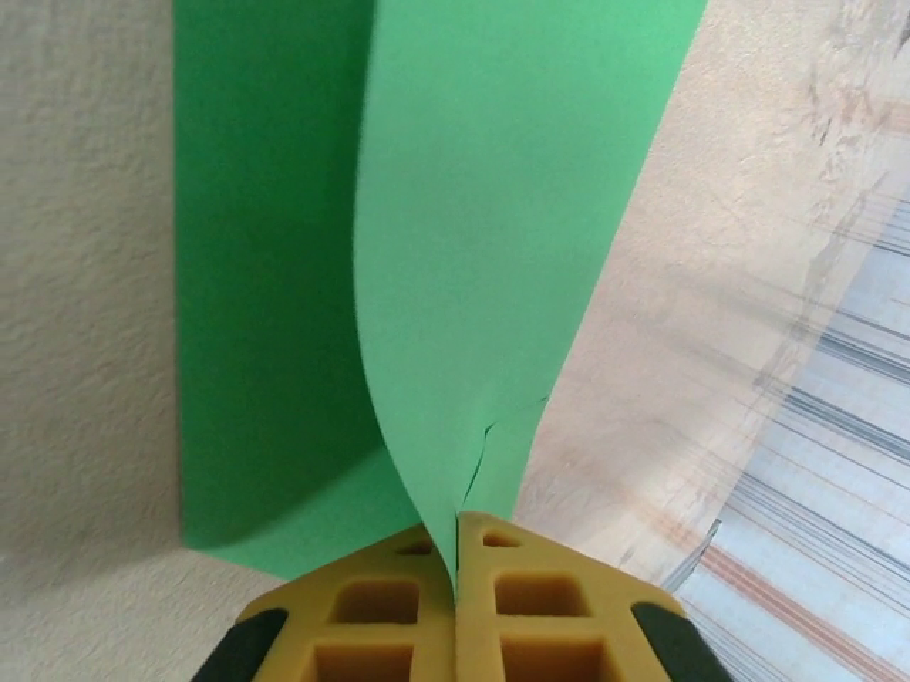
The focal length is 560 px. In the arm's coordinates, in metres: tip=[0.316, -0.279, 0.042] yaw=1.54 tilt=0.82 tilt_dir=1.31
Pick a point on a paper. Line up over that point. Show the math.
Paper: pixel (498, 242)
Going straight down, the gripper lands at: (390, 486)
Error right in the image ~ 0.027 m
Error up in the image ~ 0.040 m
Image right, in the arm's axes = (cos(yaw), sin(yaw)) = (cos(1.54), sin(1.54)) = (0.031, 1.000)
Image up, in the arm's axes = (-sin(yaw), cos(yaw)) = (-1.000, 0.031)
Move = error right * image right + error up * image up = 0.027 * (0.031, 1.000) + 0.040 * (-1.000, 0.031) = (-0.039, 0.028) m
New position = tip + move = (0.316, -0.279) + (-0.039, 0.028) = (0.277, -0.251) m
Length of the move = sqrt((-0.039)**2 + 0.028**2) = 0.048 m
Lined up before the move (within 0.02 m)? 0.048 >= 0.02, so no
